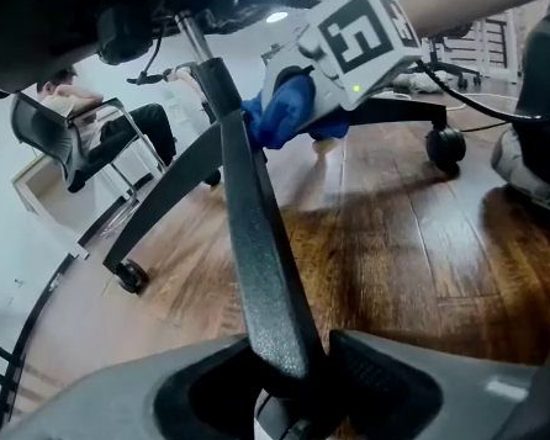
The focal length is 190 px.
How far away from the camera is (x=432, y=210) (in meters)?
0.186

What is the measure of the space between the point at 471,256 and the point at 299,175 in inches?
13.39

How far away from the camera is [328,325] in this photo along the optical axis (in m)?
0.144

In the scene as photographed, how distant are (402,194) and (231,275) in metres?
0.270

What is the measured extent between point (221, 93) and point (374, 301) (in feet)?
0.955

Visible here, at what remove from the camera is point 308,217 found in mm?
276

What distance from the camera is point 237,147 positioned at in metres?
0.141

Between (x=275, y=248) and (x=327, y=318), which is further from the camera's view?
(x=327, y=318)

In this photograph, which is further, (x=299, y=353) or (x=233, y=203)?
(x=233, y=203)

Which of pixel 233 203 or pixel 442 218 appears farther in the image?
pixel 442 218

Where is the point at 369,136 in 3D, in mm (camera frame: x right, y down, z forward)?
(240, -227, 436)

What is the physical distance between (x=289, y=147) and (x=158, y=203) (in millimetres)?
467

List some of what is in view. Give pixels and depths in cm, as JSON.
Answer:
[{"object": "floor", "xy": [423, 254], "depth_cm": 15.1}, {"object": "leg", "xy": [257, 240], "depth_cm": 9.4}, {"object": "blue cloth", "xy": [289, 106], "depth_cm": 18.6}]

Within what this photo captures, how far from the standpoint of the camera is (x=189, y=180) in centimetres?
22.8

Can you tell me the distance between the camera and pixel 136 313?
10.91 inches

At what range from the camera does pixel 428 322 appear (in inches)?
4.14

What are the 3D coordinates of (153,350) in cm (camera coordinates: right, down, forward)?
(-17.5, 17.3, 20.0)

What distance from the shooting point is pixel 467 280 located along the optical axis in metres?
0.109
